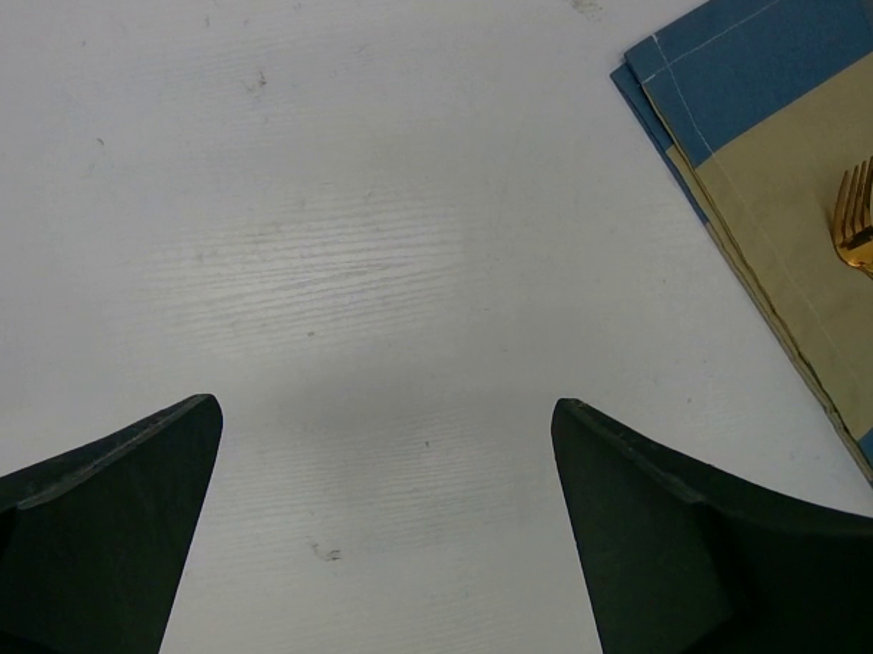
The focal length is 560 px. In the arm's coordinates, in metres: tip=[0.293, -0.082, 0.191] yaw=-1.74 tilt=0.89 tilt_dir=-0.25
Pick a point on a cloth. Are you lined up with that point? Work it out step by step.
Cloth: at (750, 94)
Going straight down, the gripper lands at: (368, 375)
Offset right in the picture: about 0.225 m
Offset up in the picture: about 0.169 m
Picture right, in the arm's axes = (cos(yaw), sin(yaw)) = (cos(-1.74), sin(-1.74)) = (-0.168, -0.986)
Picture up, in the arm's axes = (-sin(yaw), cos(yaw)) = (0.986, -0.168)
Move = offset right * picture right + offset up * picture up = 0.225 * (-0.168, -0.986) + 0.169 * (0.986, -0.168) = (0.129, -0.250) m
Target = tip + move = (0.293, -0.082) + (0.129, -0.250) = (0.422, -0.332) m
Length of the move = sqrt(0.129^2 + (-0.250)^2) = 0.281 m
Lined up (within 0.02 m)? 0.281 >= 0.02, so no
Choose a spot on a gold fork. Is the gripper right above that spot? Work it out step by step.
Gold fork: at (846, 240)
Going straight down, the gripper lands at: (368, 375)
Offset right in the picture: about 0.286 m
Offset up in the picture: about 0.082 m
Picture right, in the arm's axes = (cos(yaw), sin(yaw)) = (cos(-1.74), sin(-1.74)) = (-0.168, -0.986)
Picture up, in the arm's axes = (-sin(yaw), cos(yaw)) = (0.986, -0.168)
Move = offset right * picture right + offset up * picture up = 0.286 * (-0.168, -0.986) + 0.082 * (0.986, -0.168) = (0.033, -0.296) m
Target = tip + move = (0.293, -0.082) + (0.033, -0.296) = (0.326, -0.378) m
Length of the move = sqrt(0.033^2 + (-0.296)^2) = 0.298 m
Lined up (within 0.02 m)? 0.298 >= 0.02, so no
